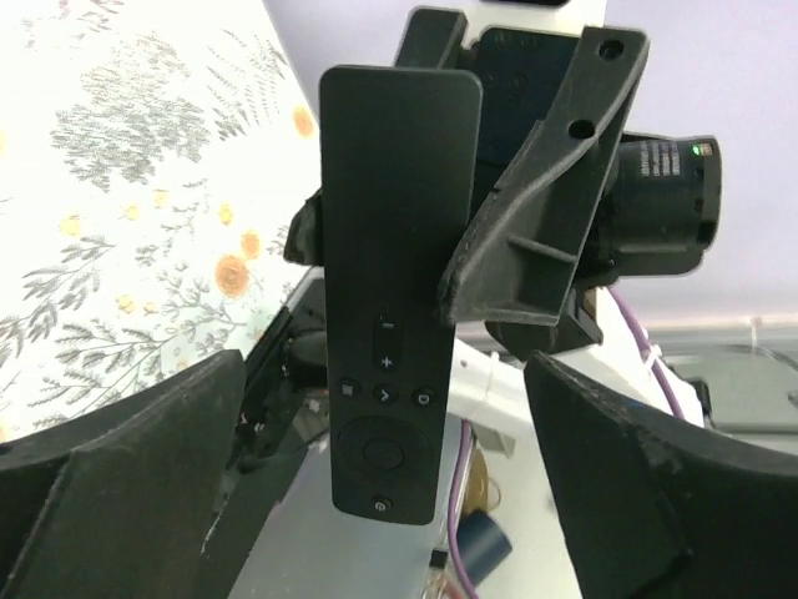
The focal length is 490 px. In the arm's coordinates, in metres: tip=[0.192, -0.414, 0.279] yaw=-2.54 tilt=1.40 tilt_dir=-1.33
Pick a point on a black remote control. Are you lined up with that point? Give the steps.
Black remote control: at (400, 127)
Spot straight below the gripper: (384, 363)
Offset right in the picture ≈ -0.046 m, ignoring height (the point only appears right of the landing spot because of the viewpoint)
Offset up in the picture ≈ 0.045 m
Picture right, in the arm's axes = (cos(yaw), sin(yaw)) = (cos(-2.54), sin(-2.54)) = (-0.824, -0.566)
Picture up, in the arm's axes = (-sin(yaw), cos(yaw)) = (0.566, -0.824)
Move = offset right × picture right + offset up × picture up = -0.046 × (-0.824, -0.566) + 0.045 × (0.566, -0.824) = (0.063, -0.011) m
Target = tip + move = (0.192, -0.414) + (0.063, -0.011) = (0.255, -0.425) m
Distance to move = √(0.063² + (-0.011)²) = 0.064 m
Lined up (within 0.02 m)? 0.064 ≥ 0.02, so no
